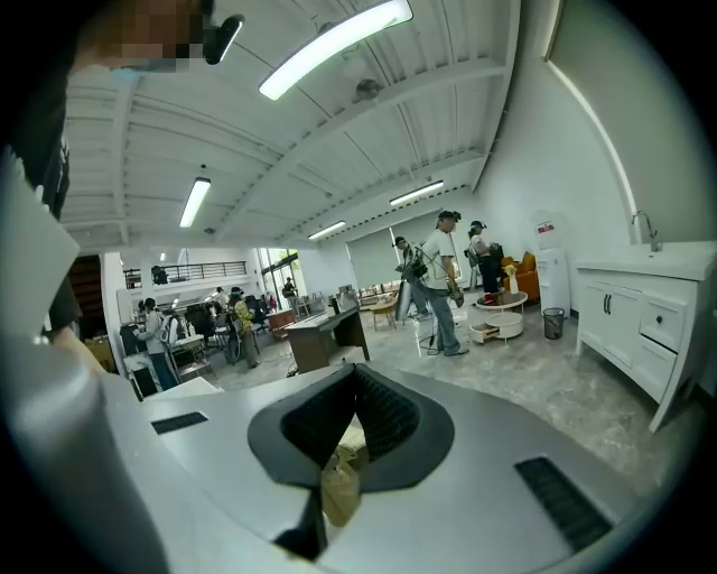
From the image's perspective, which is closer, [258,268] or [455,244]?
[455,244]

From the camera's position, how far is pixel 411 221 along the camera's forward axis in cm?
442.3

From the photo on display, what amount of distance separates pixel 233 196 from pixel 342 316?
2.566 meters

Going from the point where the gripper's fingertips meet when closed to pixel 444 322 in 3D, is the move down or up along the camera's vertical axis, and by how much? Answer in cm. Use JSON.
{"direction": "down", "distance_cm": 32.1}

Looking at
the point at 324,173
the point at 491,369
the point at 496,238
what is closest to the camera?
the point at 491,369

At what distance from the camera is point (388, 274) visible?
4830 millimetres

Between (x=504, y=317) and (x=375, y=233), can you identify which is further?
(x=375, y=233)

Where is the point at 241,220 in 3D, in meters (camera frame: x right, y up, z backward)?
(-2.427, 1.337, -2.968)

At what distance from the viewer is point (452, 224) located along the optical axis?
4.911ft

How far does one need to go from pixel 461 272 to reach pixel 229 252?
6715 millimetres

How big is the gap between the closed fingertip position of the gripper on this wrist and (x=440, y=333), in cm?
192.6

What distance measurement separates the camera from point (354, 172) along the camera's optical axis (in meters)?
2.574

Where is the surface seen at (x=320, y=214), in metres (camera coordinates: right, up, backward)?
(-0.922, 1.701, -3.874)

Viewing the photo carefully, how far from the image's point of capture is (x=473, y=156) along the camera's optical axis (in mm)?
2261

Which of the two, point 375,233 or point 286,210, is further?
point 375,233

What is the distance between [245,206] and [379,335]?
3067 millimetres

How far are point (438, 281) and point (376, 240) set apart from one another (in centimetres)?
353.4

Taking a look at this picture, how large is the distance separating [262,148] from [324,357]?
95.58 inches

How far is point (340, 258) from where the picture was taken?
4.810 metres

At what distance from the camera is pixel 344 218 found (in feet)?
14.240

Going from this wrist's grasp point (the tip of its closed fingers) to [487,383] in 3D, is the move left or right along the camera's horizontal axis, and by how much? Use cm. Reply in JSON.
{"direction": "right", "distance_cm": 102.0}

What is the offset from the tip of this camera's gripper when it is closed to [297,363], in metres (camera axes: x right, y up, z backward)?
(-0.640, -0.773, -1.525)

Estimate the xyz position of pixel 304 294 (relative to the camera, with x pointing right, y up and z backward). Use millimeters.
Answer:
(-1540, -258, -4618)

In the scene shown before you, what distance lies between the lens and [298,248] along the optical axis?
178.69 inches

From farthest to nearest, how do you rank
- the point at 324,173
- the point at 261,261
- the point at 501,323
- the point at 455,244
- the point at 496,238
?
the point at 261,261 > the point at 455,244 > the point at 496,238 > the point at 324,173 > the point at 501,323

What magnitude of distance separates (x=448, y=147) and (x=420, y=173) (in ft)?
2.296

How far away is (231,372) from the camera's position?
2385mm
